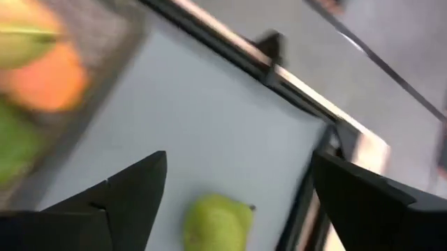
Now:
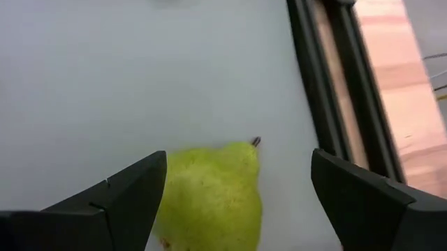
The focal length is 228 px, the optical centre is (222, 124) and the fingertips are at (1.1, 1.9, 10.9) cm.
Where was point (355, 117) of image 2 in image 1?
[311, 230]
